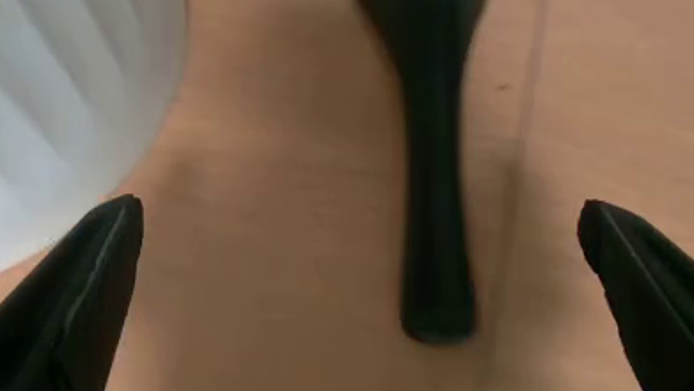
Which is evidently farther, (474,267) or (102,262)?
(474,267)

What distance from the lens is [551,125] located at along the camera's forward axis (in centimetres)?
20.1

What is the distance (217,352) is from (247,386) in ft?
0.04

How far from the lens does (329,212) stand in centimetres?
17.8

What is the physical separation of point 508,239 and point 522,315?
0.078ft

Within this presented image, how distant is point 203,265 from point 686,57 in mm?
184

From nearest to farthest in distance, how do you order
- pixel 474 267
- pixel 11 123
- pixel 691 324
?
pixel 691 324, pixel 11 123, pixel 474 267

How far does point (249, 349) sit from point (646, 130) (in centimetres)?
15.0

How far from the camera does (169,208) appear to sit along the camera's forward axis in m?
0.17

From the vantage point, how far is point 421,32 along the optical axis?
18.6 centimetres

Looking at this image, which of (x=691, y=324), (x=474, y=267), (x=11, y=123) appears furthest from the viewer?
(x=474, y=267)

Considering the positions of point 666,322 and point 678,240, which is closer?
point 666,322

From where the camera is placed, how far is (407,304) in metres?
0.16

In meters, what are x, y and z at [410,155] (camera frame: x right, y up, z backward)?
(0.019, 0.012, -0.176)

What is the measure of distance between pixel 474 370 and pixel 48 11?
139 mm

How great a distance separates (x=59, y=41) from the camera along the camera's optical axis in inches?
5.17

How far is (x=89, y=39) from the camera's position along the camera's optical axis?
0.14 metres

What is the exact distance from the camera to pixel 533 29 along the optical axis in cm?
21.8

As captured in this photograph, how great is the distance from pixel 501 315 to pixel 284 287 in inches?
2.51

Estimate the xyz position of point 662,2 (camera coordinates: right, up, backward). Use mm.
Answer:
(118, 72, -228)

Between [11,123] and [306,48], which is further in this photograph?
[306,48]

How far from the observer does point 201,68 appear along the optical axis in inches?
7.69

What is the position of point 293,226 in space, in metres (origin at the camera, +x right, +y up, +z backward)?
(-0.016, -0.009, -0.176)
